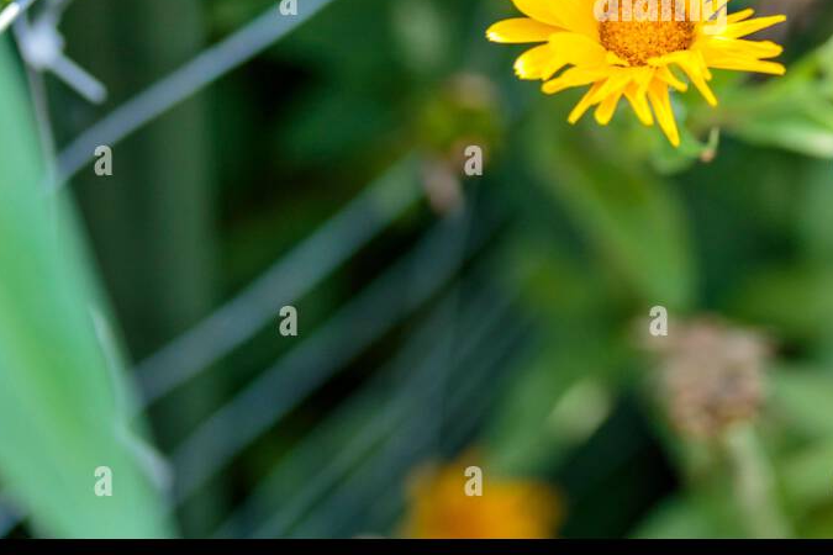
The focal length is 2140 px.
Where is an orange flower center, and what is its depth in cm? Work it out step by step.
Pixel: (646, 38)
Edge pixels: (600, 40), (694, 35)
Span in the image = sqrt((694 - 600)**2 + (40 - 35)**2) = 94 px
Physical span ~ 1.7 cm
Distance from the camera = focal length * physical span / span in the image = 2140 * 1.7 / 94 = 38.7 cm
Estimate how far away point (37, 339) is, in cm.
29.0
